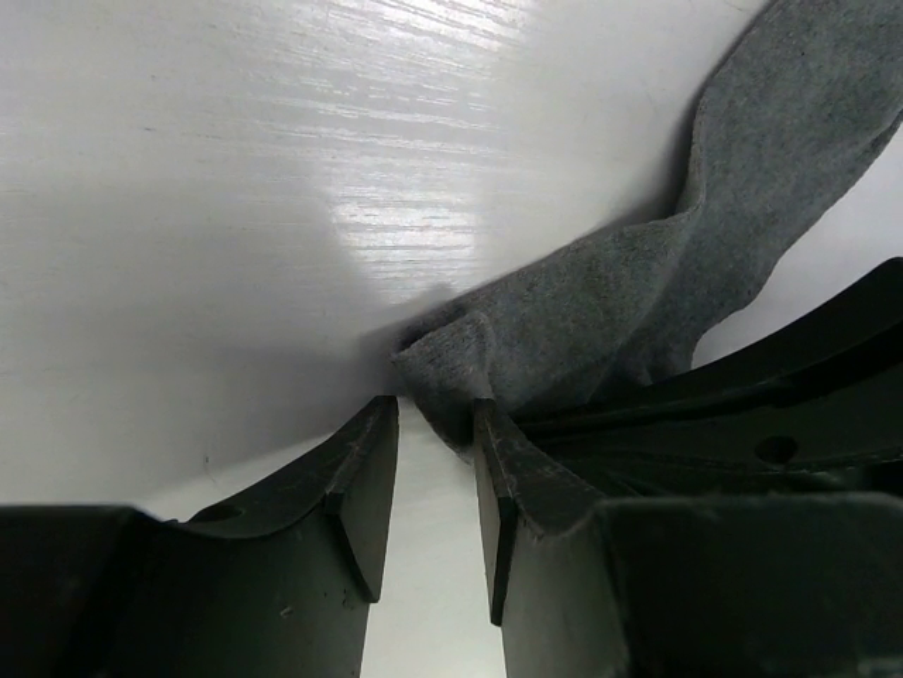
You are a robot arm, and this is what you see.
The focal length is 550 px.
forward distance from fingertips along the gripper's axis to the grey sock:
1.3 inches
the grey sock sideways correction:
2.1 inches right
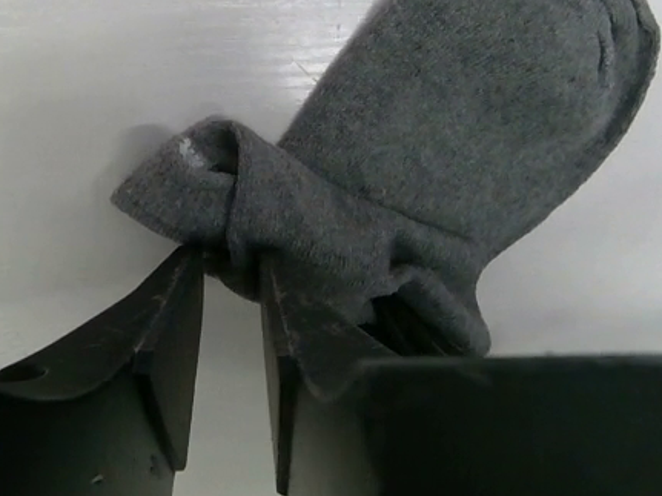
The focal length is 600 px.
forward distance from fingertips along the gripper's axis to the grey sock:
1.4 inches
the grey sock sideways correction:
2.6 inches right
